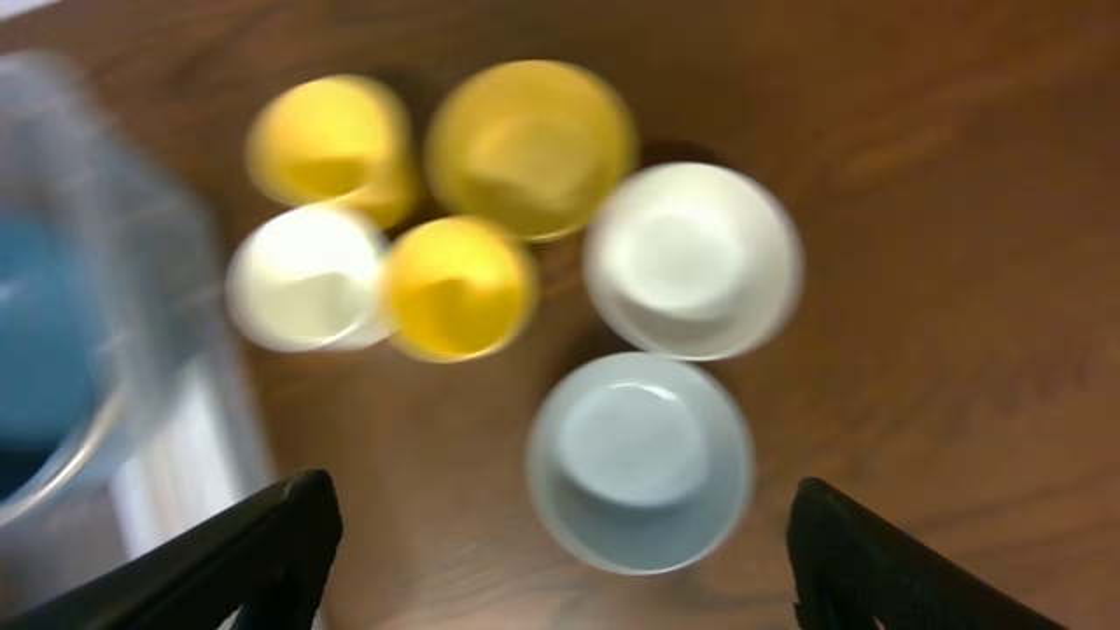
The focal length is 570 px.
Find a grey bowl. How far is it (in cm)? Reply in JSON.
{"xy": [639, 539], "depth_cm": 32.9}
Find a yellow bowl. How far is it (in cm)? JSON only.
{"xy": [531, 137], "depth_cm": 39.7}
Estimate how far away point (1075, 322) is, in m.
0.37
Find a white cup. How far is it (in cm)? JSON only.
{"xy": [305, 268], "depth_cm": 34.0}
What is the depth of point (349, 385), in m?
0.37
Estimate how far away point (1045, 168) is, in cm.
38.6
